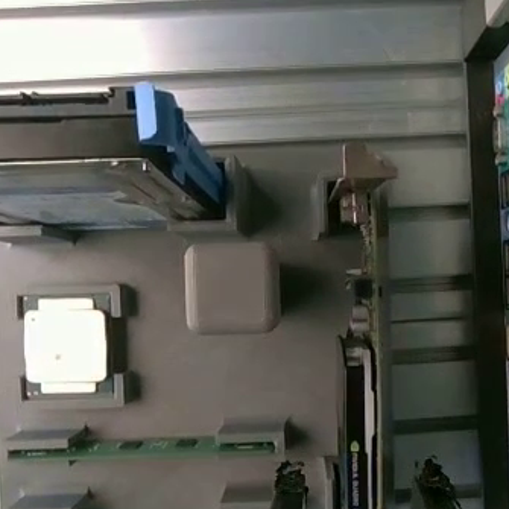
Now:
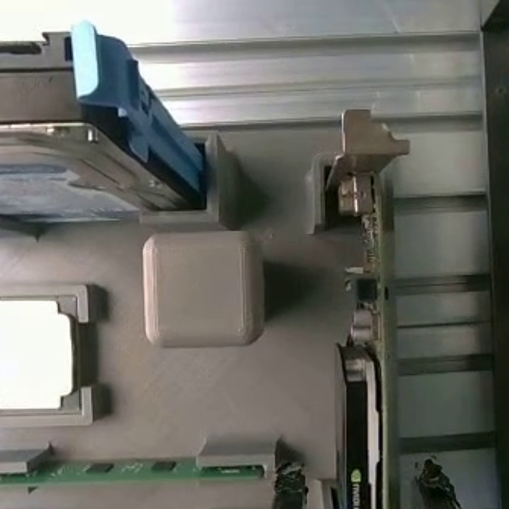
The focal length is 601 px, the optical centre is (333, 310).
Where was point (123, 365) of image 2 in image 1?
[150, 355]
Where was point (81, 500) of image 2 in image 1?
[112, 474]
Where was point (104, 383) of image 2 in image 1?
[133, 371]
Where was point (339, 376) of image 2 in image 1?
[340, 362]
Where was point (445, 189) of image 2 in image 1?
[434, 199]
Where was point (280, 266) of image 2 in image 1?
[292, 268]
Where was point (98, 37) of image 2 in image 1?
[156, 93]
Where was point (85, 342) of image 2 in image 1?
[118, 335]
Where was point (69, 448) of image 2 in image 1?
[102, 429]
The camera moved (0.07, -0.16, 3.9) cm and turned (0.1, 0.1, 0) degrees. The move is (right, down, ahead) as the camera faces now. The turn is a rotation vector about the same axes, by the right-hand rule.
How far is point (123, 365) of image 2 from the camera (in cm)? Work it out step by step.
Same point in image 1: (150, 355)
Lens distortion: small
With the camera's turn undone = (150, 355) rotated by (-0.1, -0.1, 0) degrees = (149, 356)
Disparity in x = 149 - 123 = 26 px
Pixels from centre = 149 - 333 = -184 px
Depth = (focal length * move right - pixels from centre * move ahead) / disparity = (601 * 0.07 - (-184) * 3.9) / 26 = (42.07 - (-717.6)) / 26 = 759.67 / 26 = 29.2 cm
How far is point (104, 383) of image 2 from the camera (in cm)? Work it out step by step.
Same point in image 1: (133, 371)
Lens distortion: small
With the camera's turn undone = (133, 371) rotated by (-0.1, -0.1, 0) degrees = (132, 372)
Disparity in x = 132 - 104 = 28 px
Pixels from centre = 132 - 333 = -201 px
Depth = (focal length * move right - pixels from centre * move ahead) / disparity = (601 * 0.07 - (-201) * 3.9) / 28 = (42.07 - (-783.9)) / 28 = 825.97 / 28 = 29.5 cm
